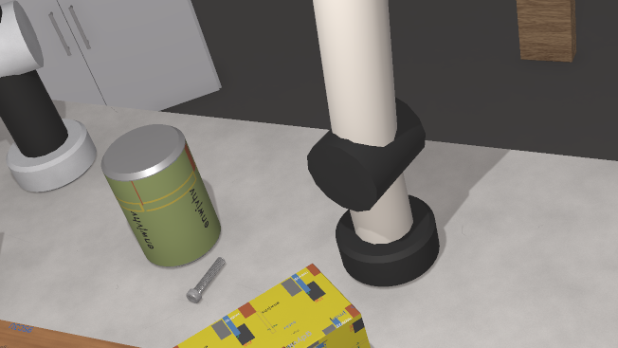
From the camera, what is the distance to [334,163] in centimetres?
59.5

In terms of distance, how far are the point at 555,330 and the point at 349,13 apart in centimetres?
27.1

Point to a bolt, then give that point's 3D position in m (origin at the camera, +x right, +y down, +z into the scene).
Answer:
(205, 281), at (-0.088, 0.091, 0.700)

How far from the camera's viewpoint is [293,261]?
0.706 meters

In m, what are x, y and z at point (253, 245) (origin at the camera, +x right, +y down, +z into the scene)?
(-0.049, 0.063, 0.734)

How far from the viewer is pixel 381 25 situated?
0.526 metres

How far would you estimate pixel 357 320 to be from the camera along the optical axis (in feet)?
1.788

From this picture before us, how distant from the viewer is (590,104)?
2.190 metres

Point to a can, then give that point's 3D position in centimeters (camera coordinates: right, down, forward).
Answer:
(162,194), at (-12.1, 1.7, 68.1)

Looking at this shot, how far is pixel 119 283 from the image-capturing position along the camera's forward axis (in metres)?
0.735

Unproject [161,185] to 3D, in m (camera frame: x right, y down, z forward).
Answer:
(-0.121, 0.009, 0.676)

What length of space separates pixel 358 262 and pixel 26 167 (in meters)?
0.400

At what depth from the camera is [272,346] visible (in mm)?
538

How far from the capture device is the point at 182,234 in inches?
27.93
